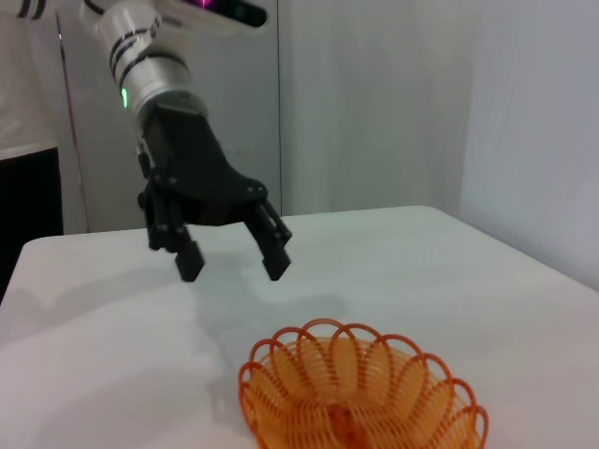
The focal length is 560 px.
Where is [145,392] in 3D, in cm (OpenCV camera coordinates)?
(-12.1, 12.5, 43.0)

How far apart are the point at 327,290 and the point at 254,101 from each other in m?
1.156

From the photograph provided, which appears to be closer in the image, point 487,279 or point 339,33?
point 487,279

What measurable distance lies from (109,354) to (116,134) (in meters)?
1.068

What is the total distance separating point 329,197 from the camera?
1.414 meters

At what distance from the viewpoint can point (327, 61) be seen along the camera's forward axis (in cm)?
134.4

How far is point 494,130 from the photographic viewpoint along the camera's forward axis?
82.0 centimetres

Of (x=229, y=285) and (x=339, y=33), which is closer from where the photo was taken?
(x=229, y=285)

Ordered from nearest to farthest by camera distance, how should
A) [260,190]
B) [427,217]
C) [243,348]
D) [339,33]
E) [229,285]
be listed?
[260,190] < [243,348] < [229,285] < [427,217] < [339,33]

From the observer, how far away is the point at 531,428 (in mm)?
407

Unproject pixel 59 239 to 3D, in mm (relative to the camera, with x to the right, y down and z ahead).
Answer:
(-311, 17, 721)

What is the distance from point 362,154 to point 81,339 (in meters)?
0.827

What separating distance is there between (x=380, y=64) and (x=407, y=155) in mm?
201

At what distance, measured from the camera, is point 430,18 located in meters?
0.940

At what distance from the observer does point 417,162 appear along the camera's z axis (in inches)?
40.06

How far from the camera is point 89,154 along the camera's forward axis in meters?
1.440

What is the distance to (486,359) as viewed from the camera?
49.2 cm

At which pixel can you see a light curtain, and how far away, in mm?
(374, 104), 1146 mm
